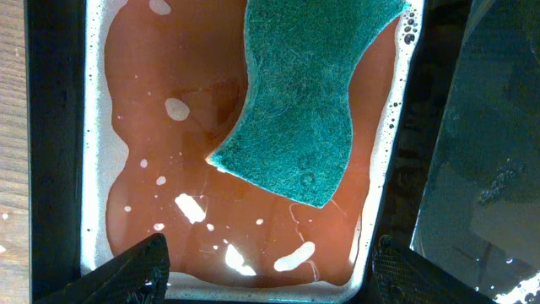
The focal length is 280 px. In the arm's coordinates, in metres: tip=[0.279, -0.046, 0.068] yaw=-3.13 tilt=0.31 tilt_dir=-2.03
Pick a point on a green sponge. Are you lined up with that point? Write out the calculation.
Green sponge: at (316, 93)
Going straight down, the gripper lands at: (253, 188)
Offset right in the picture ≈ 0.028 m
Offset up in the picture ≈ 0.055 m
Picture right, in the arm's axes = (cos(yaw), sin(yaw)) = (cos(-3.13), sin(-3.13)) = (-1.000, -0.012)
Picture up, in the arm's axes = (-sin(yaw), cos(yaw)) = (0.012, -1.000)
Move = offset right × picture right + offset up × picture up = 0.028 × (-1.000, -0.012) + 0.055 × (0.012, -1.000) = (-0.027, -0.055) m
New position = tip + move = (0.279, -0.046) + (-0.027, -0.055) = (0.252, -0.101) m
Length of the move = √((-0.027)² + (-0.055)²) = 0.061 m
Lined up (within 0.02 m)? 0.061 ≥ 0.02, so no
